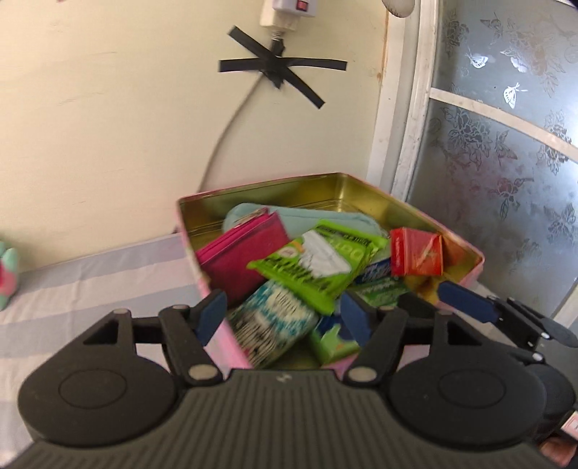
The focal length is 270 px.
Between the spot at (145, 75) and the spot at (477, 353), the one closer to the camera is the spot at (477, 353).
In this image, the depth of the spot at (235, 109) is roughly 35.6 cm.
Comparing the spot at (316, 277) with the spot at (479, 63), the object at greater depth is the spot at (479, 63).
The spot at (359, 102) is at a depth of 45.7 cm.
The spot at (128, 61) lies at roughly 24.4 cm from the camera.
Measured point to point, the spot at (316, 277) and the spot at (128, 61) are 33.6 cm apart.
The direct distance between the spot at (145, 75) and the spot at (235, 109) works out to 14.1 cm.
